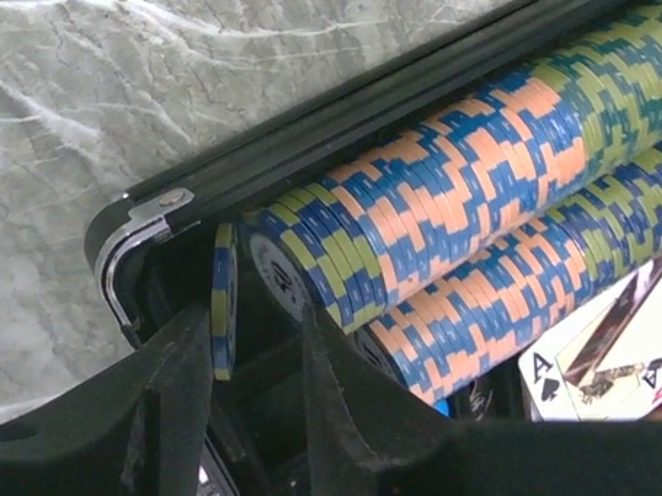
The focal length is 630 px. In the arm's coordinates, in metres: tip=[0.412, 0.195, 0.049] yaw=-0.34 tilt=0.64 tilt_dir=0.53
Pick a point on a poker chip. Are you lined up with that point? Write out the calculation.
Poker chip: at (226, 233)
Spot straight below the gripper: (232, 293)
Gap right in the picture ≈ -0.003 m
Gap up in the picture ≈ 0.019 m
Picture right, in the arm's axes = (cos(yaw), sin(yaw)) = (cos(-0.34), sin(-0.34)) = (0.943, -0.333)
Picture up, in the arm's axes = (-sin(yaw), cos(yaw)) = (0.333, 0.943)
Move = gap right · picture right + gap up · picture up = -0.003 · (0.943, -0.333) + 0.019 · (0.333, 0.943) = (0.003, 0.019) m
New position = tip + move = (0.412, 0.195) + (0.003, 0.019) = (0.415, 0.214) m
Length of the move = √(0.003² + 0.019²) = 0.019 m
Lined up (within 0.02 m)? 0.019 < 0.02, so yes
